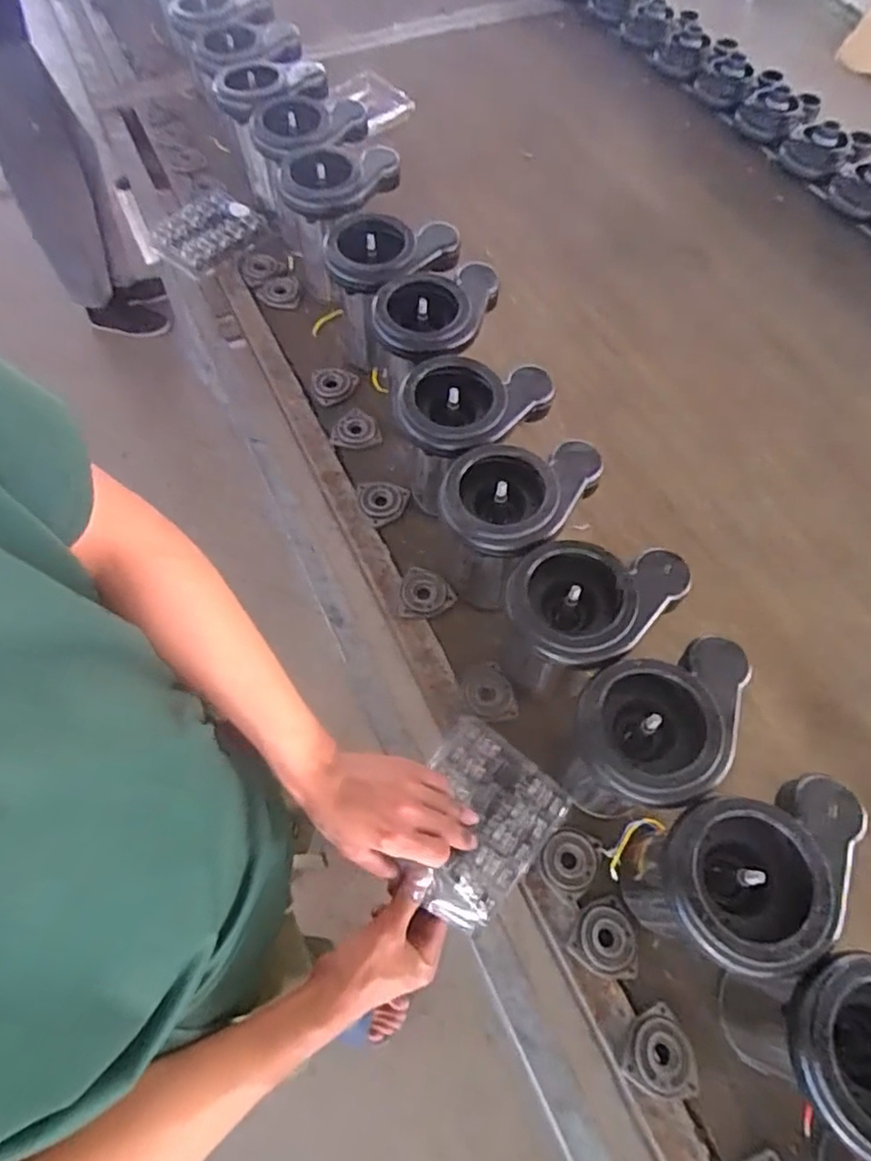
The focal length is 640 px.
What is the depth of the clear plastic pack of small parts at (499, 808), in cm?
62.5
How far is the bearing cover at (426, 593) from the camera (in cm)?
77.0
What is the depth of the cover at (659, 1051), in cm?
56.2
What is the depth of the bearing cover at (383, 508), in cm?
83.5
